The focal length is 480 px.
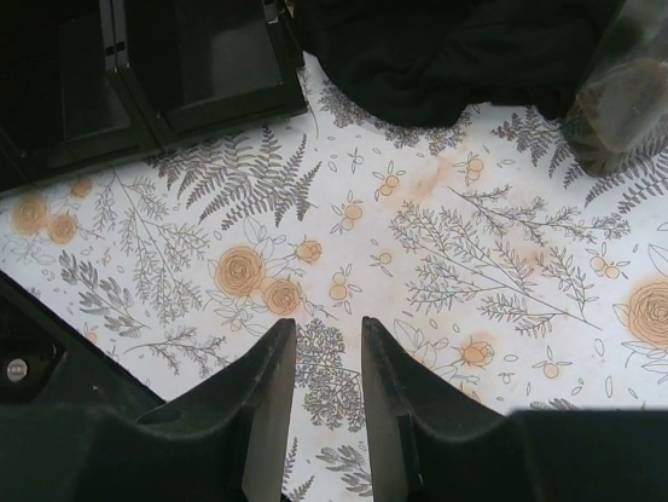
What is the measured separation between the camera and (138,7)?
36.1cm

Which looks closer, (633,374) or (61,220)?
(633,374)

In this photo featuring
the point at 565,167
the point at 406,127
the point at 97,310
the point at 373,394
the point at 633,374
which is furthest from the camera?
the point at 97,310

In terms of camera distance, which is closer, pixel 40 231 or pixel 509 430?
pixel 509 430

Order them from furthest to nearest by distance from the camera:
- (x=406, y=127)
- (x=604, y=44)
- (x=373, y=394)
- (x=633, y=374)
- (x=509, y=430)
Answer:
(x=406, y=127), (x=633, y=374), (x=604, y=44), (x=373, y=394), (x=509, y=430)

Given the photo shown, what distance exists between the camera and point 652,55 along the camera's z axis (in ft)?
0.71

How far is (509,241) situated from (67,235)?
14.27 inches

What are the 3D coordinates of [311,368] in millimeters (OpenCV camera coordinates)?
(-16, 84, 336)

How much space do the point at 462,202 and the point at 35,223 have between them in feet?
1.20

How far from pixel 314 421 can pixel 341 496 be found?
0.170 ft

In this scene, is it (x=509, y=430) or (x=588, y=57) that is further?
(x=588, y=57)

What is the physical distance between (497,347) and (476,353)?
1.4 centimetres

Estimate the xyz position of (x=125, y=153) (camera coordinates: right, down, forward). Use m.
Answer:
(-0.166, -0.077, 0.377)

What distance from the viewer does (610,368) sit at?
295 millimetres

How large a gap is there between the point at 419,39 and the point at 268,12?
109mm

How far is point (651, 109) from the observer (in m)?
0.24

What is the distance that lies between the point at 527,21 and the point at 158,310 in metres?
0.33

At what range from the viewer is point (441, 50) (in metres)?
0.32

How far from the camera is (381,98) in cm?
35.4

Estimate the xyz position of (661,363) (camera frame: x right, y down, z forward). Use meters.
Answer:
(0.203, 0.070, 0.289)

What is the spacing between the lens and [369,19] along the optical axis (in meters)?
0.36

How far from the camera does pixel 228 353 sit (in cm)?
35.2

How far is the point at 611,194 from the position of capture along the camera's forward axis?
0.32 m
